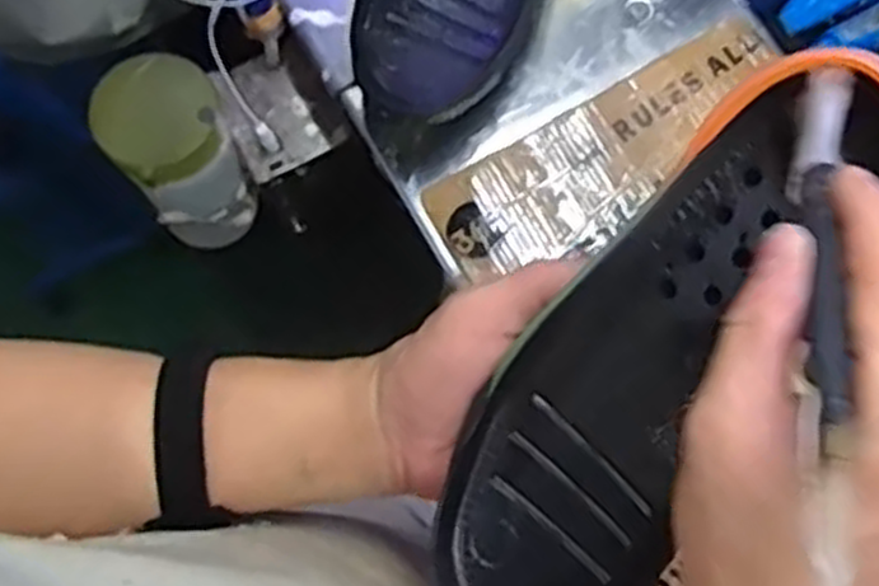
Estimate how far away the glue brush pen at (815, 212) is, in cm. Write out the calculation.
Edge pixels: (824, 67), (822, 424)
Physical span across the line of sight ≈ 10.2 cm
Span in the image = sqrt((824 - 822)^2 + (424 - 67)^2) = 357 px
Focal length ≈ 970 px
Depth = focal length * physical span / span in the image = 970 * 10.2 / 357 = 27.7 cm
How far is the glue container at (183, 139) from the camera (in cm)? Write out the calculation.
Edge pixels: (116, 64), (249, 229)
Physical span across the line of sight ≈ 13.5 cm
Span in the image = sqrt((249 - 116)^2 + (229 - 64)^2) = 212 px
Depth = focal length * physical span / span in the image = 970 * 13.5 / 212 = 61.8 cm
